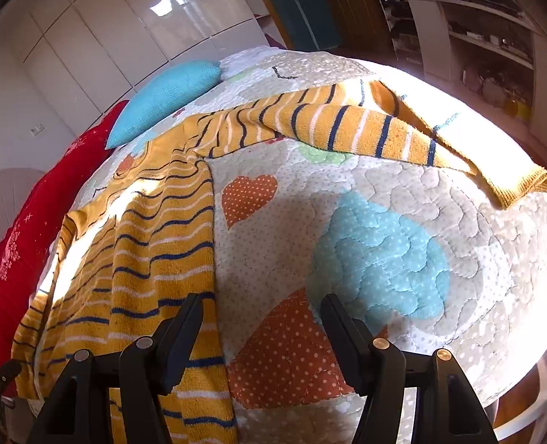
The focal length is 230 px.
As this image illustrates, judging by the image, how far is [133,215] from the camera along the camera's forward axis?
8.81 inches

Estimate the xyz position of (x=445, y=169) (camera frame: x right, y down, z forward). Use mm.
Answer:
(131, -42, 136)

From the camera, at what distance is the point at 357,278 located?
12.1 cm

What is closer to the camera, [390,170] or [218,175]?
[390,170]

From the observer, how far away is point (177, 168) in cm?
26.7

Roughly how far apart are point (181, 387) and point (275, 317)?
77mm

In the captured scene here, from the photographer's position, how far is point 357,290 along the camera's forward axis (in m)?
0.12

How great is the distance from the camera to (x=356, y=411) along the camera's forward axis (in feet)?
0.27

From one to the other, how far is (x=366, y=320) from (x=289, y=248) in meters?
0.07

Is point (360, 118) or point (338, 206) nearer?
point (338, 206)

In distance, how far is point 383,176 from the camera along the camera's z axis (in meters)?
0.15

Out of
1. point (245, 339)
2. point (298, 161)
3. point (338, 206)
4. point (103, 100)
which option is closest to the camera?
point (245, 339)

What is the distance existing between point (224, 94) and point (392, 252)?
471mm

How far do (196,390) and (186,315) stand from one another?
66mm

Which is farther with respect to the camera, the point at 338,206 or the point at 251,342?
the point at 338,206

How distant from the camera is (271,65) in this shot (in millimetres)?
441

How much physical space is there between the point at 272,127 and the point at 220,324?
188mm

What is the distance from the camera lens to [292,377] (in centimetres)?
10.3

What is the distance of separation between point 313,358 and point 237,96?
455mm

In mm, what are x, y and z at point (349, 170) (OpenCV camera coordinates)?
(59, -40, 169)

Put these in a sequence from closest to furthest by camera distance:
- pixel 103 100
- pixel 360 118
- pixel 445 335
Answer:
pixel 445 335
pixel 360 118
pixel 103 100

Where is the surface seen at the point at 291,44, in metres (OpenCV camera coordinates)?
(0.257, -2.256, 2.276)

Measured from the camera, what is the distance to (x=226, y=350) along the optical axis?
0.407ft
